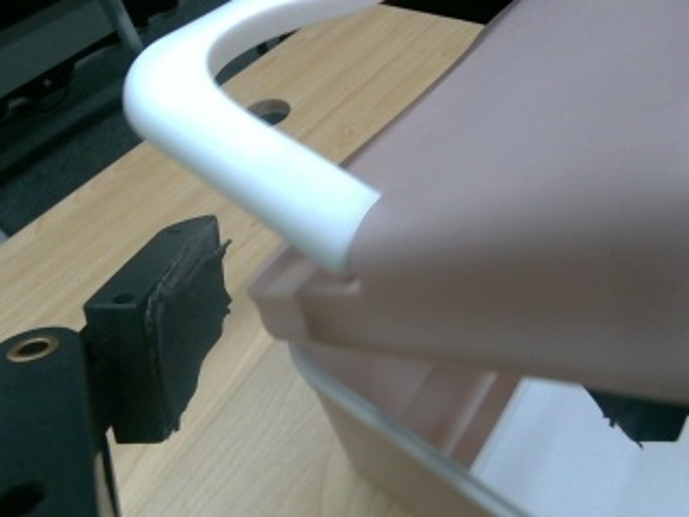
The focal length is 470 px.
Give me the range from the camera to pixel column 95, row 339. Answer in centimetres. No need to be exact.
Roughly 8 centimetres from the viewpoint.
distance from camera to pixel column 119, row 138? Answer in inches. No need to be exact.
It's 65 inches away.
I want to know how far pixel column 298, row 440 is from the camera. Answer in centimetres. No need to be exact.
Its depth is about 27 centimetres.
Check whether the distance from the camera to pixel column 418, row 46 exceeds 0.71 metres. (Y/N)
N
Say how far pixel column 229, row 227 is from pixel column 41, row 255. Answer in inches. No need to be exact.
6 inches or so.
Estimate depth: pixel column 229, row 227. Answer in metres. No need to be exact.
0.39 metres, roughly.
